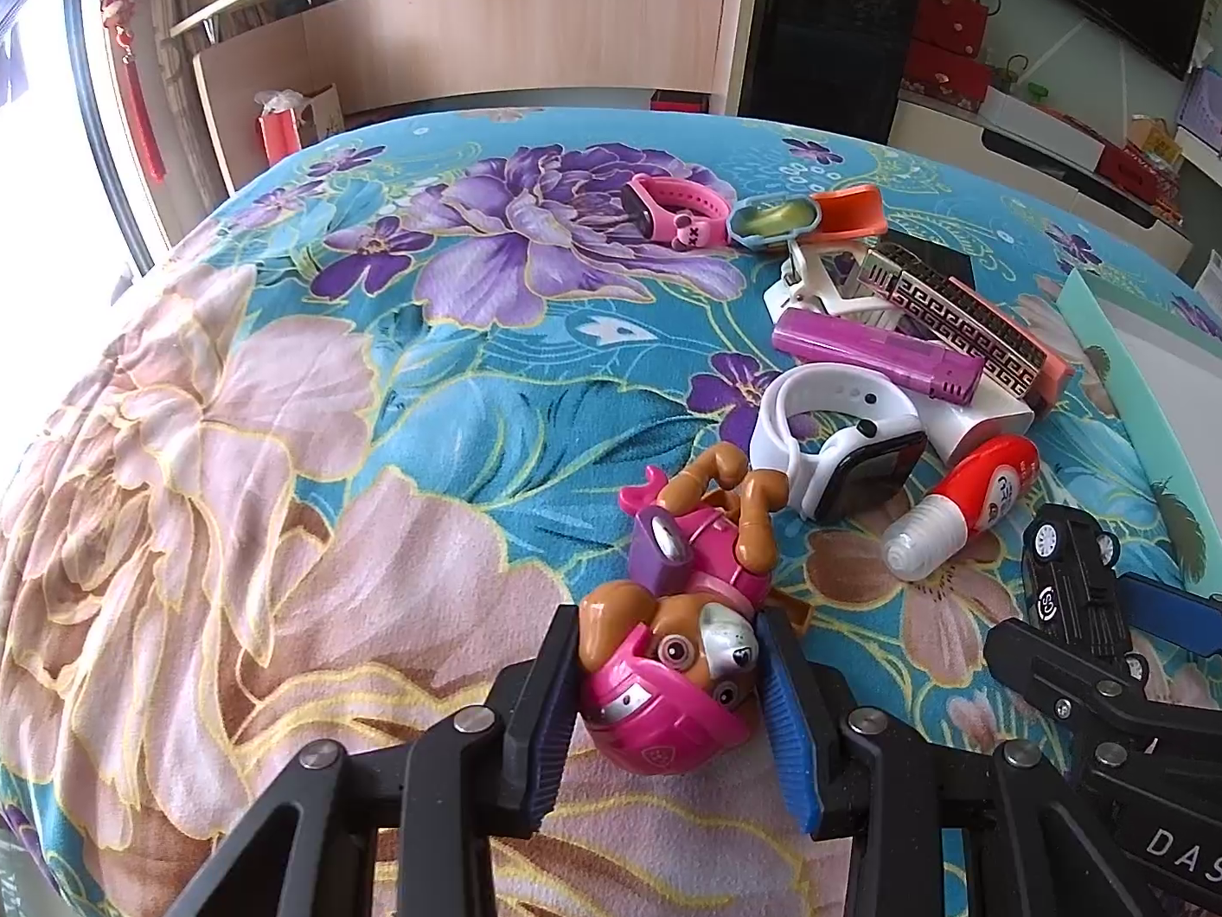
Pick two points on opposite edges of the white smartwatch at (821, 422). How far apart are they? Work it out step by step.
Real size: about 5.0 cm
Opposite edges: (778, 377), (891, 495)
Apparent size = sqrt((891 - 778)^2 + (495 - 377)^2) = 163 px
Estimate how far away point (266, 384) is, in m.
0.17
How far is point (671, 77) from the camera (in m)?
1.09
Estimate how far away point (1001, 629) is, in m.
0.12
